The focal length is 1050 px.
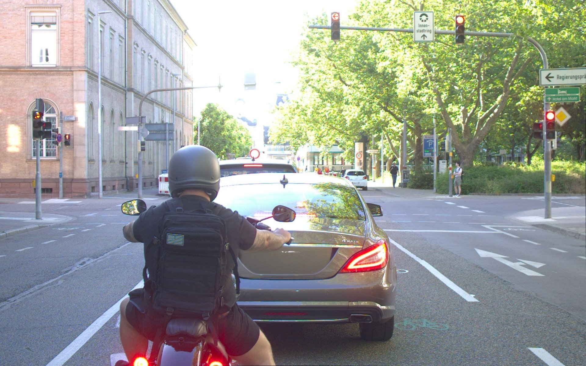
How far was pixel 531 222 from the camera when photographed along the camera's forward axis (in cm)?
2931

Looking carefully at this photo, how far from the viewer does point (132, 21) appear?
59537mm

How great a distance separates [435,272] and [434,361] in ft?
22.7

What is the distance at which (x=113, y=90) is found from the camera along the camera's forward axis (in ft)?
175

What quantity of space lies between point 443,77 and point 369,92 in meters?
15.8

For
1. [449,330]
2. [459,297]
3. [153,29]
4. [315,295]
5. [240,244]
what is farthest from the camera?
[153,29]

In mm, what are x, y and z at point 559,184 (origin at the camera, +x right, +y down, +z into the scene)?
(12932, 224, 50334)

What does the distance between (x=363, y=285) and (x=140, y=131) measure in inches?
2116

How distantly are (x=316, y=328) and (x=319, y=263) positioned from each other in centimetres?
50

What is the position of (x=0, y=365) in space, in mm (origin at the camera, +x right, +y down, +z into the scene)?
(-2257, 1440, 8121)

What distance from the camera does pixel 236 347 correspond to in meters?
5.07

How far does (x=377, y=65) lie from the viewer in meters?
68.9

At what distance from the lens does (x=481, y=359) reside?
8355mm

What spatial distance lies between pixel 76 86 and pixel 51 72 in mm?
1316

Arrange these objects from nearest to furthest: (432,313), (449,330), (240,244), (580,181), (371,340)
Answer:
(240,244)
(371,340)
(449,330)
(432,313)
(580,181)

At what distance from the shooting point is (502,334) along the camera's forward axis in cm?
971

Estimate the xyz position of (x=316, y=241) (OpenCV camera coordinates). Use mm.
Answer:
(190, 466, 7930)

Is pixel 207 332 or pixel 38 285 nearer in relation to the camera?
pixel 207 332

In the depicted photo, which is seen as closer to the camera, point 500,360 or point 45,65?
point 500,360

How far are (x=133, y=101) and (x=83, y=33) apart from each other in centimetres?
1215

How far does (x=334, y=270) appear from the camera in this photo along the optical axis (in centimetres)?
790

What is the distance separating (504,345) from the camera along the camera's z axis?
8.94 metres

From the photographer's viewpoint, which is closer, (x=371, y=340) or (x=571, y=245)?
(x=371, y=340)
